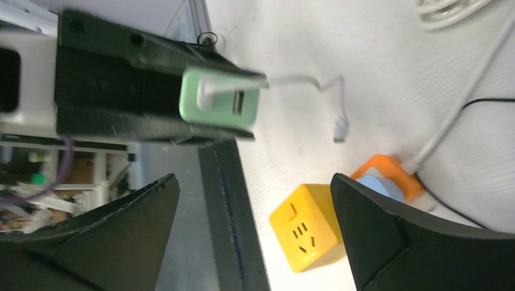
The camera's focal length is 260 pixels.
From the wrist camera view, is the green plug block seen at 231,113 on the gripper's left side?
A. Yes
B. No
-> A.
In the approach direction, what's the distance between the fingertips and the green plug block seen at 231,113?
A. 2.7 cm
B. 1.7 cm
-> A.
